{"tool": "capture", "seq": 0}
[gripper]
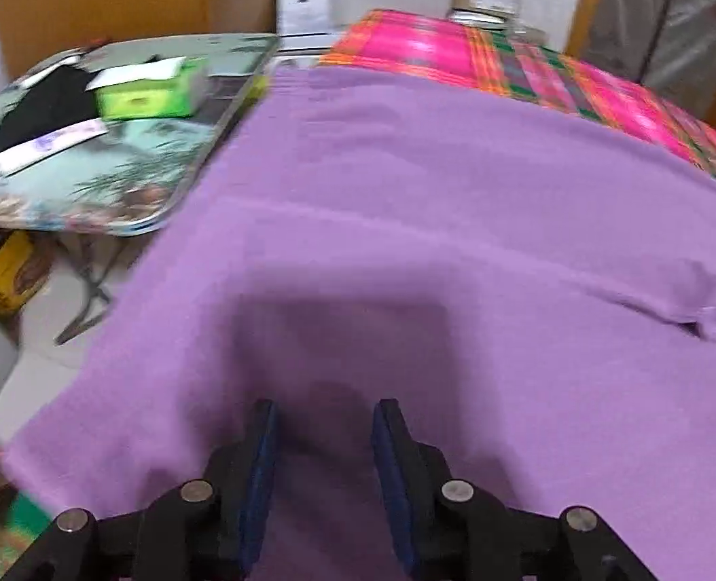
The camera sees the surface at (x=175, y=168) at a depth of 409mm.
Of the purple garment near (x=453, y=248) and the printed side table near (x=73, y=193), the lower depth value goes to the purple garment.
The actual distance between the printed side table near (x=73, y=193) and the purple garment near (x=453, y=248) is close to 413mm.
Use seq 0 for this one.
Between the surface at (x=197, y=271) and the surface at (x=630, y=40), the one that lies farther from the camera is the surface at (x=630, y=40).
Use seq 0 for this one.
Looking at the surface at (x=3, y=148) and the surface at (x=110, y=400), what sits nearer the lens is the surface at (x=110, y=400).
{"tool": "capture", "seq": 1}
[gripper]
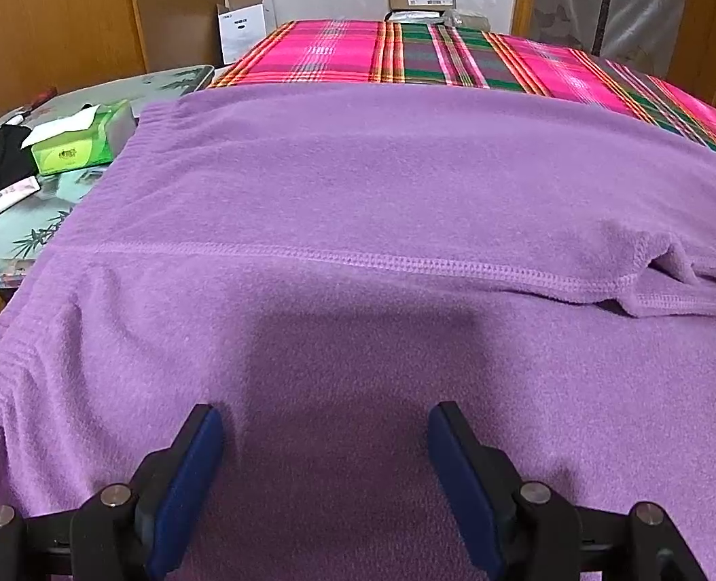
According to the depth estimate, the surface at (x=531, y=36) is 1321mm from the camera.
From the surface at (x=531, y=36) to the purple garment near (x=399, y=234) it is 1654mm.
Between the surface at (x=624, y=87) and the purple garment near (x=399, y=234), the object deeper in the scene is the surface at (x=624, y=87).
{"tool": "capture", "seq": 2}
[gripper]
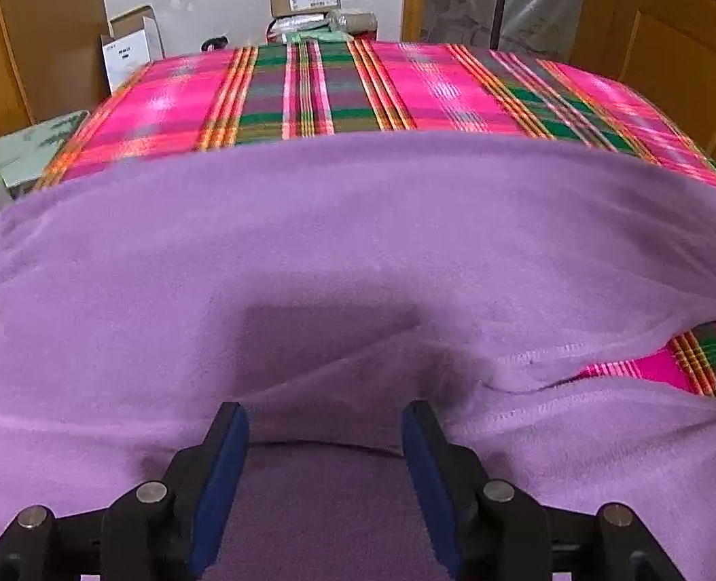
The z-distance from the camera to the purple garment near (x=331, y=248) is 208mm.
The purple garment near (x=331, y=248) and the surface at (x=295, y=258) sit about 19mm from each other.
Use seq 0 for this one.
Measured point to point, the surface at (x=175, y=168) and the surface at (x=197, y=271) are 312mm apart.
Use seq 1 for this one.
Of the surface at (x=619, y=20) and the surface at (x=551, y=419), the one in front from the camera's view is the surface at (x=551, y=419).
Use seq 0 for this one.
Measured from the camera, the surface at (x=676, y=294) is 169mm away.
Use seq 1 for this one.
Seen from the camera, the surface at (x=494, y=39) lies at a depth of 476mm.
